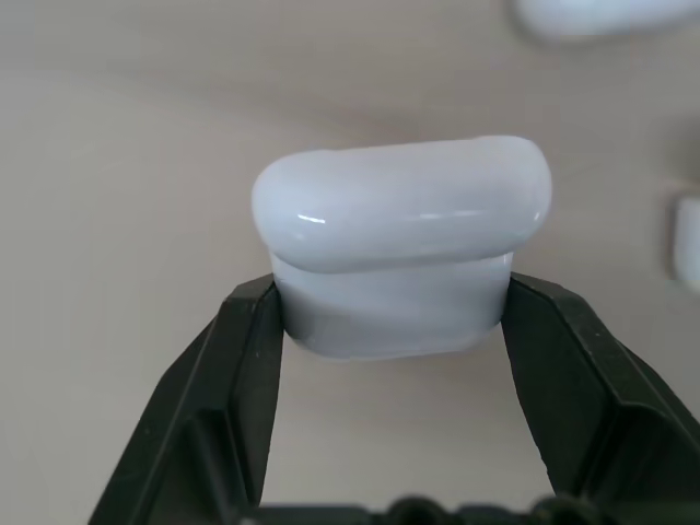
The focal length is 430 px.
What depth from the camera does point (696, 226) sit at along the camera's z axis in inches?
4.48

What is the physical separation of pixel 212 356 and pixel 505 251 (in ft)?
0.172

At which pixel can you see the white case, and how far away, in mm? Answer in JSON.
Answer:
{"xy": [398, 246], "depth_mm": 72}

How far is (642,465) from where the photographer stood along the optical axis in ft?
0.199

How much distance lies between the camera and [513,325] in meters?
0.086

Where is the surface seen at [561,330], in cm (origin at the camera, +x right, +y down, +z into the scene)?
(3.5, 1.0, 7.0)

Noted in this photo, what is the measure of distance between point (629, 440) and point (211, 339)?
0.065 meters

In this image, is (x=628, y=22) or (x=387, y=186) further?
(x=628, y=22)

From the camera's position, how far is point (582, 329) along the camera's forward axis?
0.068 meters

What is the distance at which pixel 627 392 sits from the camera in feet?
0.198

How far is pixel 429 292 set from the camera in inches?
3.31

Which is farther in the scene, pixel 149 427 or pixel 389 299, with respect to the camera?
pixel 389 299

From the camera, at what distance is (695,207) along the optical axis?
11.4cm

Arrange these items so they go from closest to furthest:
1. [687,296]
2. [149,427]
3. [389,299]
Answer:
[149,427]
[389,299]
[687,296]

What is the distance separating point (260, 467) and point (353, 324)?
3.1 centimetres

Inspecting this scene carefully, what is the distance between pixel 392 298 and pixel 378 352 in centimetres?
1.4

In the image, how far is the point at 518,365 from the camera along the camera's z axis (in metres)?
0.084

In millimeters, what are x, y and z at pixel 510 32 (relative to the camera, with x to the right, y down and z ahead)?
(43, -63, 114)
